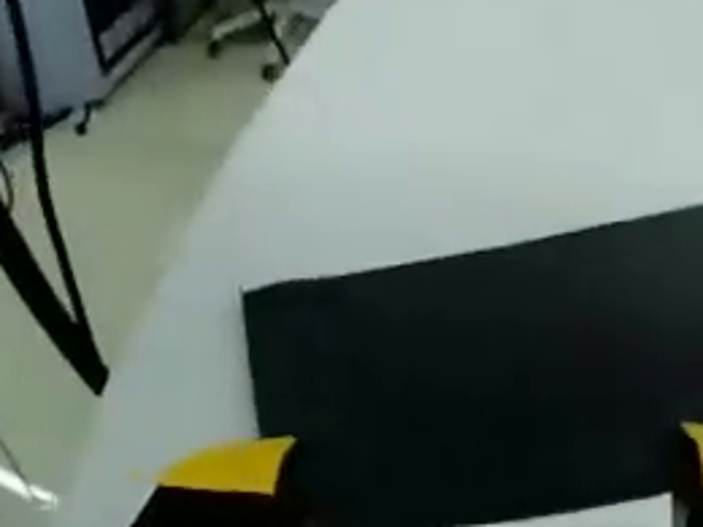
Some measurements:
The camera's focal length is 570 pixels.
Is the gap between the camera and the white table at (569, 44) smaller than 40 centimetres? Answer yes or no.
Yes.

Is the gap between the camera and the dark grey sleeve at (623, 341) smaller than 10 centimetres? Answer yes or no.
No.

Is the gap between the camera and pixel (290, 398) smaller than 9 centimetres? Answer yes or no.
No.

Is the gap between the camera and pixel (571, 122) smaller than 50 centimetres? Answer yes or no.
Yes.

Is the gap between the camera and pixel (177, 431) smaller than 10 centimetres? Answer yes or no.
No.

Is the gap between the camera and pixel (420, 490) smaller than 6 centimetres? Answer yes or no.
No.

